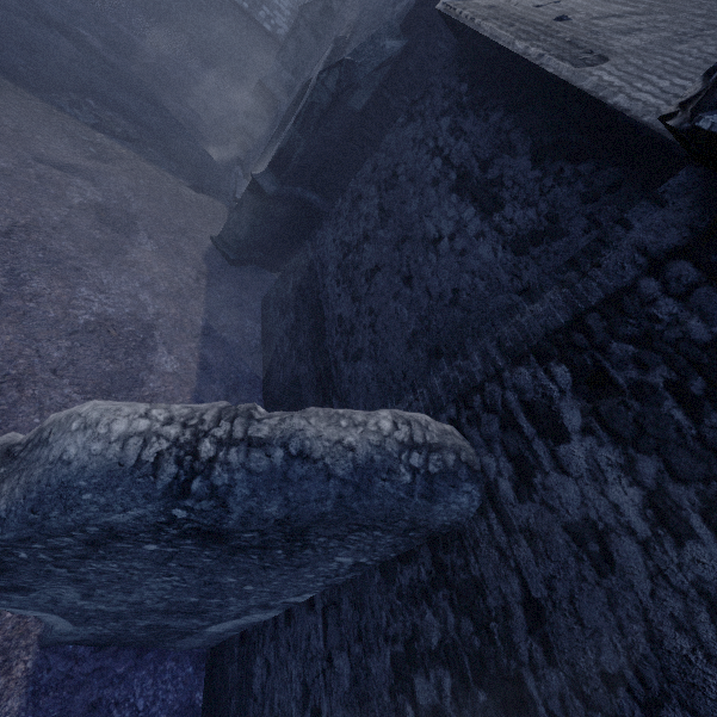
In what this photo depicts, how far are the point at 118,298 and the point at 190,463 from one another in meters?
6.45

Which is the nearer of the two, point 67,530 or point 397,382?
point 67,530

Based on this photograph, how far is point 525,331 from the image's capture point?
293 centimetres

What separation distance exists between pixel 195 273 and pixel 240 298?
1.18m

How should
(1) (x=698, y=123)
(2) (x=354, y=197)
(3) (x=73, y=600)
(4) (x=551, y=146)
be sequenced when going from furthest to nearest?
(2) (x=354, y=197)
(4) (x=551, y=146)
(3) (x=73, y=600)
(1) (x=698, y=123)

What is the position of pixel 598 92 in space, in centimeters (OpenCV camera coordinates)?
(206, -229, 325)

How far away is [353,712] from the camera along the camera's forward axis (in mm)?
2983

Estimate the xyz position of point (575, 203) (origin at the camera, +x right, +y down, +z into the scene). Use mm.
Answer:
(2127, -1520, 3710)

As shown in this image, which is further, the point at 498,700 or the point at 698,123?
the point at 498,700

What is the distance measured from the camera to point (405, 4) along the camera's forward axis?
313 inches

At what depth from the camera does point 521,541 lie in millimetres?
2436

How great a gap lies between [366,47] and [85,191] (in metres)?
6.84

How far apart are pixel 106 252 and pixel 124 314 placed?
1645 mm

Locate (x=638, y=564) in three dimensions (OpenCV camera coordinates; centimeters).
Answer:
(144, 106, 195)

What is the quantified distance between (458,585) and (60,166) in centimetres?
1096

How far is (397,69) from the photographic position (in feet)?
27.4

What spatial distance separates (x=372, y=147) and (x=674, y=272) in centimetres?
882

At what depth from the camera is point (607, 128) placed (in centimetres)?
371

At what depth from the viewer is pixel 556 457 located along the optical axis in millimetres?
2442

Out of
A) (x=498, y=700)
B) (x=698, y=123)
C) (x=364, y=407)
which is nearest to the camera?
(x=698, y=123)

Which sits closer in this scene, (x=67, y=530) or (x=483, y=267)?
(x=67, y=530)

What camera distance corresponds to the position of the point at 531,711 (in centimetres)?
210

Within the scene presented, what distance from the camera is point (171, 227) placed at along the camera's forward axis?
965cm
